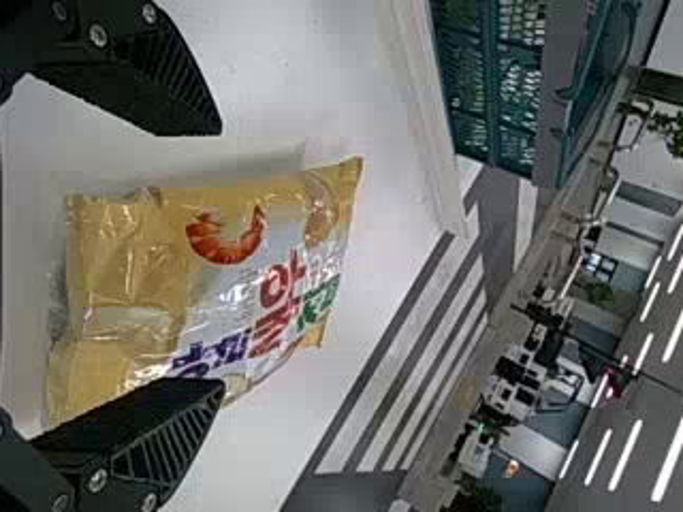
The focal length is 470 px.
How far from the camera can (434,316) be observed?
3914 mm

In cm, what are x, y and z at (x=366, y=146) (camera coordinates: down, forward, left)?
(-10.9, 45.8, -2.5)

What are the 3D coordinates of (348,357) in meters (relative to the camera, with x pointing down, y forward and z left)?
(0.140, 0.643, -0.012)

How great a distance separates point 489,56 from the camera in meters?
0.428

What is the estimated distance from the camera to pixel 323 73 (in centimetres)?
36.5

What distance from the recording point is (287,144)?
36.7 cm

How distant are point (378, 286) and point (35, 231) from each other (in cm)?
43.7

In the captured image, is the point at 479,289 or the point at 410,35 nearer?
the point at 410,35

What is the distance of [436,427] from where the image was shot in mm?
6367

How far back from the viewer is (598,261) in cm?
1298.0

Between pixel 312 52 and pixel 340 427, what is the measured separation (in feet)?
10.015

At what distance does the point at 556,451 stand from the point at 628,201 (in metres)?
7.416

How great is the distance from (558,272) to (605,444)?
3.674 m

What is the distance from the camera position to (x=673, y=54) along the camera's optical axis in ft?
29.499

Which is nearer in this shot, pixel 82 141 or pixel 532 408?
pixel 82 141

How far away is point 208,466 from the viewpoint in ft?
1.516

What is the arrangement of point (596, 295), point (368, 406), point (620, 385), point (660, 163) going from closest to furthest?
point (368, 406)
point (620, 385)
point (660, 163)
point (596, 295)

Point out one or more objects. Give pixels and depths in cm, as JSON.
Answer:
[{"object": "yellow snack bag", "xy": [218, 278], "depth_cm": 28.1}]
